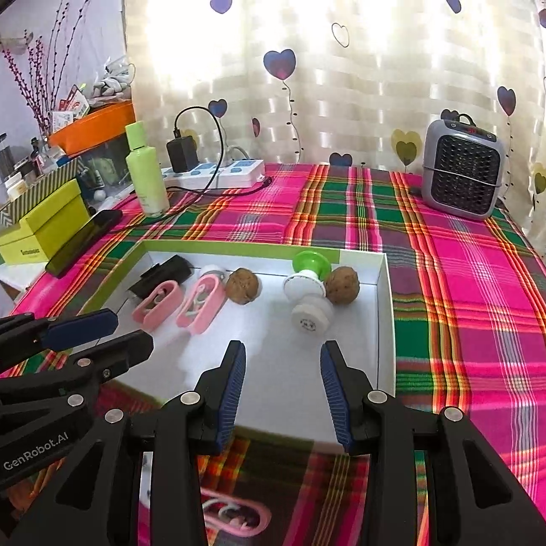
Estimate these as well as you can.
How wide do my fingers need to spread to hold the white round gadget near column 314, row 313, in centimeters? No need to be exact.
3
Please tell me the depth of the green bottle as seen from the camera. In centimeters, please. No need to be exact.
30
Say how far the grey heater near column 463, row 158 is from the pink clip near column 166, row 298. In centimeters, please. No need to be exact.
37
